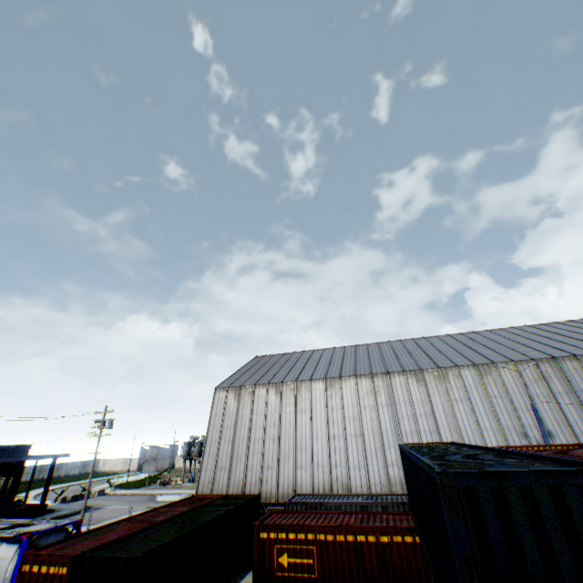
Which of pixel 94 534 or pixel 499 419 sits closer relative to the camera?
pixel 94 534

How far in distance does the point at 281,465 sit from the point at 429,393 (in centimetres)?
1373

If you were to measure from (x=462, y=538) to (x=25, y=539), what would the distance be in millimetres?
19341

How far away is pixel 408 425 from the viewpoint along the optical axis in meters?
23.5

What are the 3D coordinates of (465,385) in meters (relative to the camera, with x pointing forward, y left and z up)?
(24.20, -14.41, -7.83)

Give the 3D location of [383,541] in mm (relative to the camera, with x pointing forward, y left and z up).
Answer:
(12328, -3910, -10575)

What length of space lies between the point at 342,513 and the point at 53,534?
14.7 metres

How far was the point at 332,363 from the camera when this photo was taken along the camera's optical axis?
106 ft

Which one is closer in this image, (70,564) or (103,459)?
(70,564)

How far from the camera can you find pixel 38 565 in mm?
11109

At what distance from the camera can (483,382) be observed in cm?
2400

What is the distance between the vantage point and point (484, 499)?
4227mm

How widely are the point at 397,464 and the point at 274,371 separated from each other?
50.8 ft

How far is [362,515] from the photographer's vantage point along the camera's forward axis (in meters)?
14.7

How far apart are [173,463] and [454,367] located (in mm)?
74416

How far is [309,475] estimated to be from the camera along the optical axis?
23297mm

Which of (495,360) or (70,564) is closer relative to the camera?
(70,564)

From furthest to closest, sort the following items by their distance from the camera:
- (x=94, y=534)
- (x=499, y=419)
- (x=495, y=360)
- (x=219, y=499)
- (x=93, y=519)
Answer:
1. (x=93, y=519)
2. (x=495, y=360)
3. (x=499, y=419)
4. (x=219, y=499)
5. (x=94, y=534)

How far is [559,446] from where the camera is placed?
29.6 feet

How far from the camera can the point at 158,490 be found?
147ft

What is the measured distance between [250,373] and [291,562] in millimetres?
21978

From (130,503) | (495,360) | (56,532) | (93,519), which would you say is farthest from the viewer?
(130,503)

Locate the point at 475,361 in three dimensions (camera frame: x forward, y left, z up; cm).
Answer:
(2573, -1629, -615)
